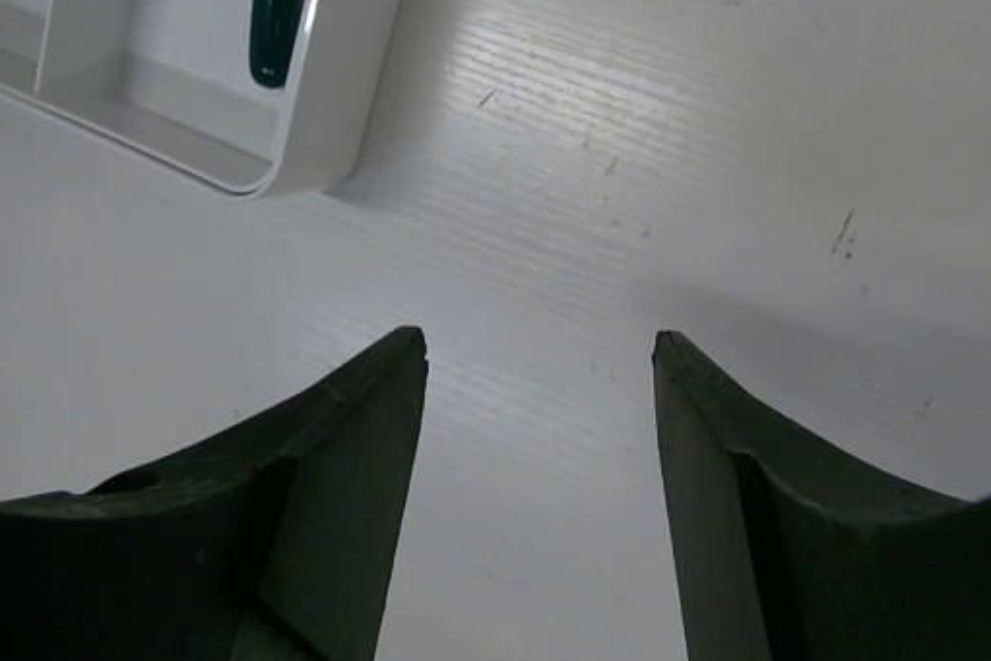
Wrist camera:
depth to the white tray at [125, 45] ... 281 millimeters.
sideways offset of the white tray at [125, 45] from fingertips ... Left 160 millimeters.
